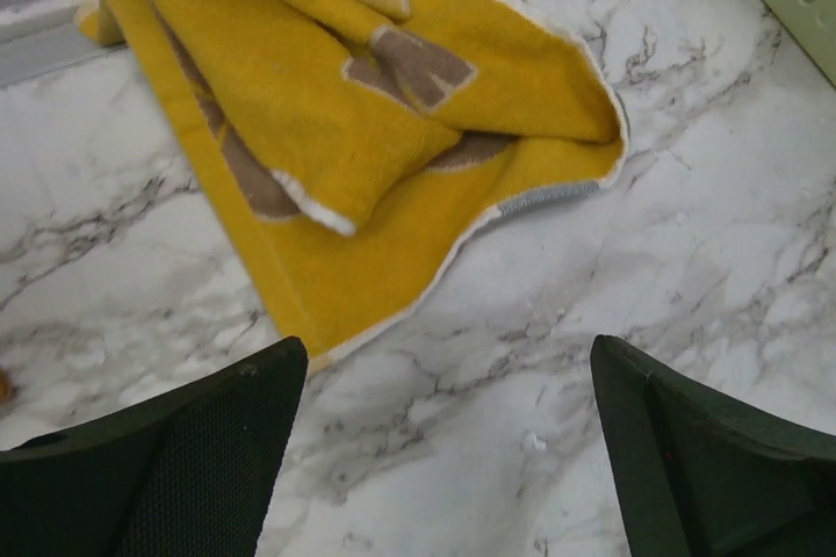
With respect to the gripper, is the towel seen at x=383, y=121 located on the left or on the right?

left

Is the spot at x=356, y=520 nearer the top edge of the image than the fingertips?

no

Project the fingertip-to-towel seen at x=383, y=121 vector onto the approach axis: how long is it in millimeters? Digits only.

93

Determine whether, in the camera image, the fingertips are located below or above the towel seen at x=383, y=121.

below

